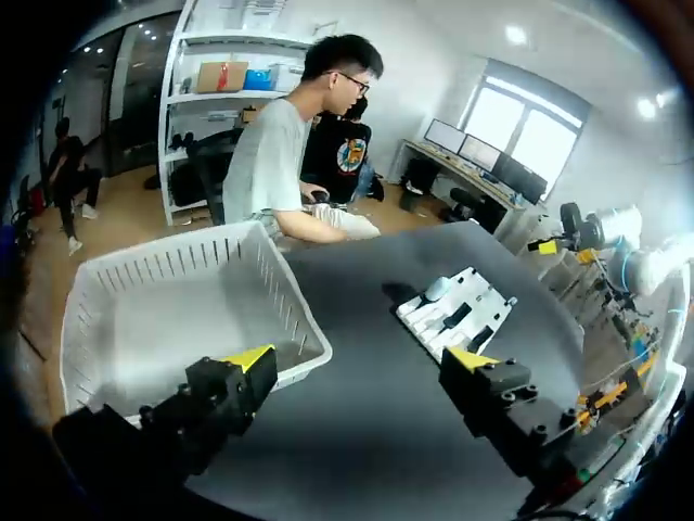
What's the camera-distance offset of pixel column 505, row 200 beyond pixel column 252, row 346?
152cm
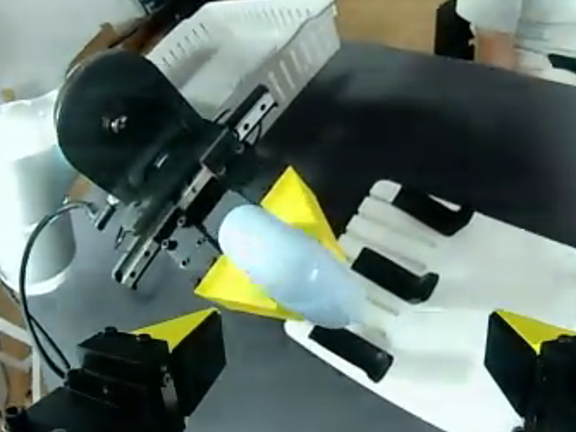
What's the camera-distance offset of pixel column 556, row 38 beyond pixel column 439, row 305?
23cm
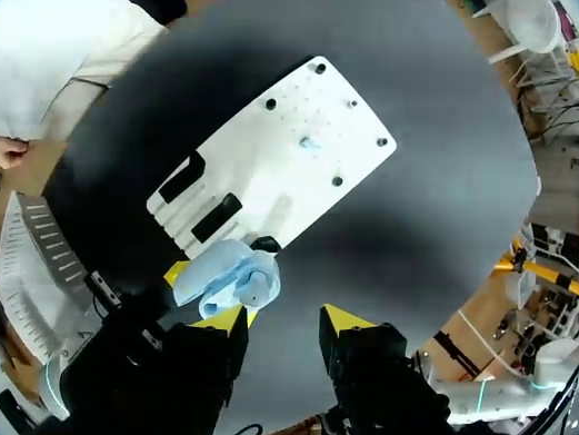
What's the camera-distance offset of pixel column 465, row 365 beyond pixel column 248, row 280?
47cm
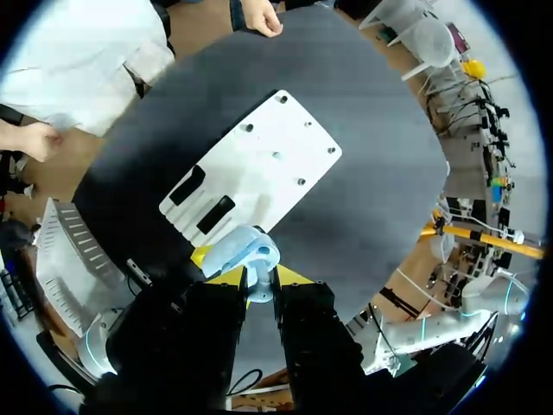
What's the camera-distance offset of pixel column 398, row 315 beyond pixel column 319, row 152?
101cm
